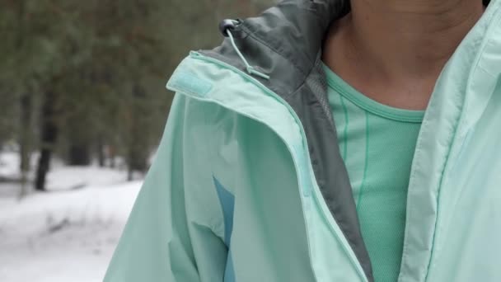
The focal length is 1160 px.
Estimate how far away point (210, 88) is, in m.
1.50
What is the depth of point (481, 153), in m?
1.41
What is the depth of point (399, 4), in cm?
149.3
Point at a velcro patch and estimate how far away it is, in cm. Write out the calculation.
Position in the image: (189, 84)
Edges: (169, 80), (210, 89)
Size in pixels = √((210 - 169)² + (89 - 80)²) = 42 px
Actual size ≈ 5.5 cm
Depth = focal length · actual size / size in pixels = 1160 · 5.5 / 42 = 151.9 cm
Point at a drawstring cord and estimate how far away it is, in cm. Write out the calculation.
Position in the image: (244, 59)
Edges: (226, 30), (264, 78)
Size in pixels = √((264 - 226)² + (78 - 30)²) = 61 px
Actual size ≈ 8.0 cm
Depth = focal length · actual size / size in pixels = 1160 · 8.0 / 61 = 152.1 cm
